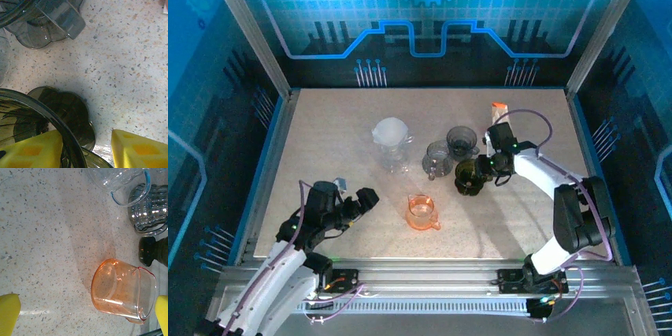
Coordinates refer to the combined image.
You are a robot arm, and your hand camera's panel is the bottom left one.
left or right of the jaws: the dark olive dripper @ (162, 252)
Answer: I'd say right.
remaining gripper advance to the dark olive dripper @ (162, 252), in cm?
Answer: Still 22.9 centimeters.
